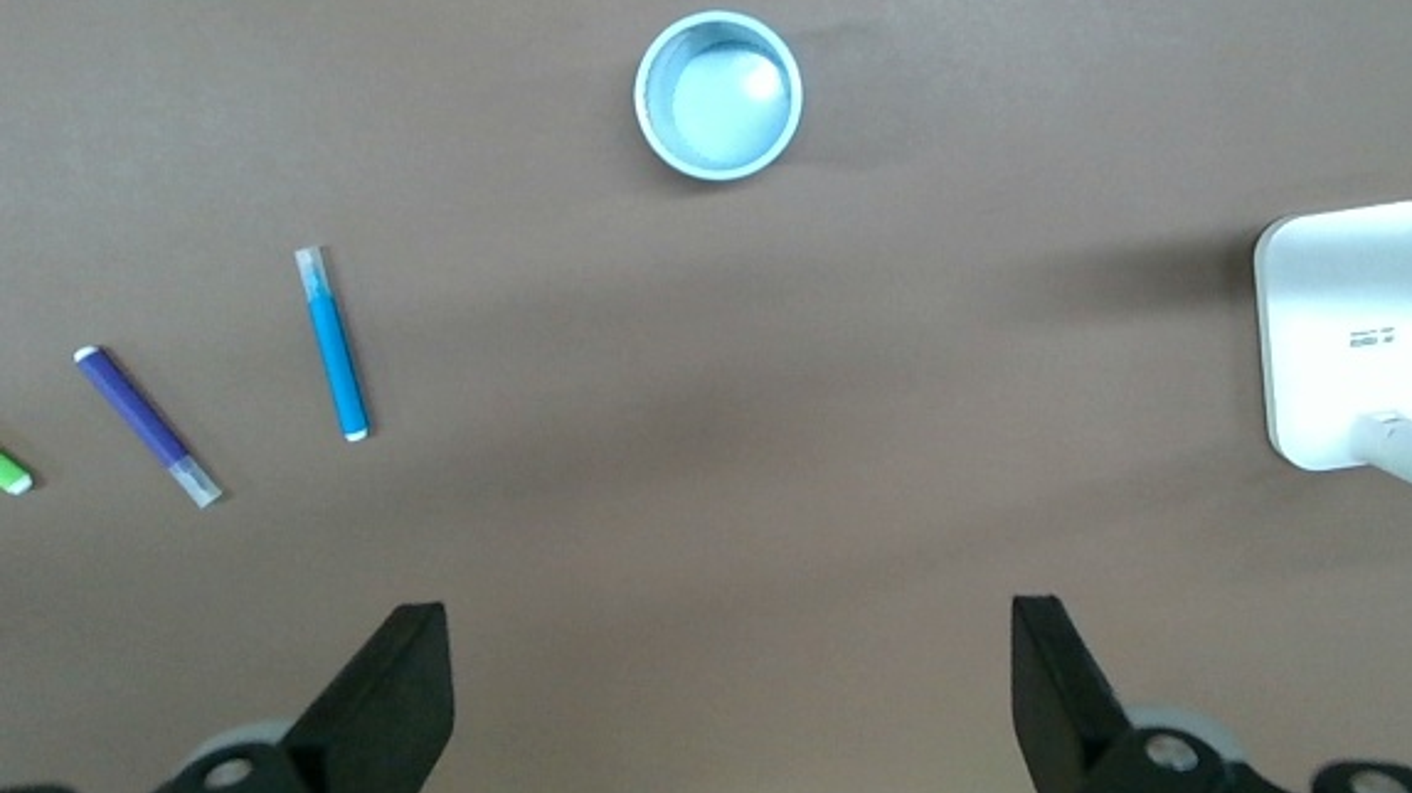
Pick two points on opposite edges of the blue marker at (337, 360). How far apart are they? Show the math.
Real size ≈ 13.2 cm
Edges: (306, 247), (359, 440)
Apparent size = √((359 - 306)² + (440 - 247)²) = 200 px
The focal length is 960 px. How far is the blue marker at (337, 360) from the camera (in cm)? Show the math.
Depth = focal length × real size / apparent size = 960 × 13.2 / 200 = 63.4 cm
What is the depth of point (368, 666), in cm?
12.7
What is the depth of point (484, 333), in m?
0.633
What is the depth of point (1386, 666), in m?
0.652
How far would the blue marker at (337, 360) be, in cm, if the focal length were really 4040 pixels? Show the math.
Depth = focal length × real size / apparent size = 4040 × 13.2 / 200 = 266.6 cm
